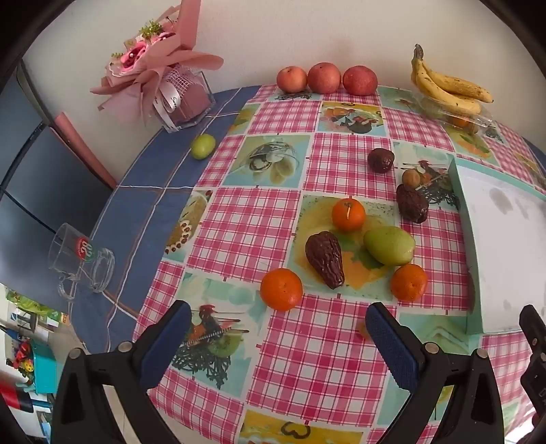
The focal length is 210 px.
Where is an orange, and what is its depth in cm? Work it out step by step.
Position in the image: (281, 289)
Opposite edges: (260, 289), (302, 289)
Apparent span = 302 - 260 = 42 px
Real span ≈ 3.8 cm
Depth = focal length × real span / apparent span = 210 × 3.8 / 42 = 19.0 cm
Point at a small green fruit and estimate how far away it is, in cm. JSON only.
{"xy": [203, 144], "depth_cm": 31.8}
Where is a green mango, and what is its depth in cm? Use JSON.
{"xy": [391, 245], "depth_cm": 16.8}
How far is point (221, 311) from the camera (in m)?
0.209
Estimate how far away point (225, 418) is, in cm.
14.9
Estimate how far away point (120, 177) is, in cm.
107.6
